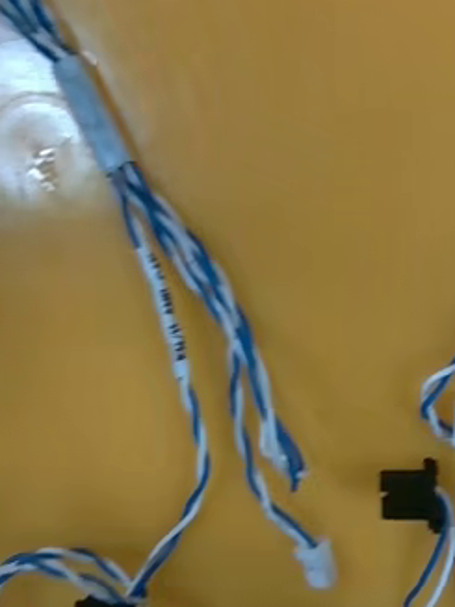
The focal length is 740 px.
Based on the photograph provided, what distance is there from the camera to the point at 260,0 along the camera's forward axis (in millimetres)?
126

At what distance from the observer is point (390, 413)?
128 mm

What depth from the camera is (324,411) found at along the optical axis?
0.130 m

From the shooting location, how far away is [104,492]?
5.46 inches

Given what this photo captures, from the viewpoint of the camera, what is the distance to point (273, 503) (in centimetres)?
12.9

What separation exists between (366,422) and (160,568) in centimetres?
4.9

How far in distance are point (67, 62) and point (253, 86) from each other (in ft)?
0.104

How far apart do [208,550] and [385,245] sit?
0.214ft

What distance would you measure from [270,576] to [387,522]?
0.96 inches

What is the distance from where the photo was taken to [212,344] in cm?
13.1

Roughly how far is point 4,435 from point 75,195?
0.155ft

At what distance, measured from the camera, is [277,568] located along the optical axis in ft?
0.441

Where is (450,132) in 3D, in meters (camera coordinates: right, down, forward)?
(0.037, -0.029, 0.122)

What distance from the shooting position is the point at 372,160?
12.5 centimetres

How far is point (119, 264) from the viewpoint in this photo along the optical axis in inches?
5.28

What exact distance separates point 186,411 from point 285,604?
0.136 ft

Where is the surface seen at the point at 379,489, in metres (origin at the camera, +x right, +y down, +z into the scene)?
(0.027, 0.033, 0.128)

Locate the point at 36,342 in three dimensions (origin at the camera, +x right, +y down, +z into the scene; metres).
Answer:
(-0.035, 0.007, 0.139)
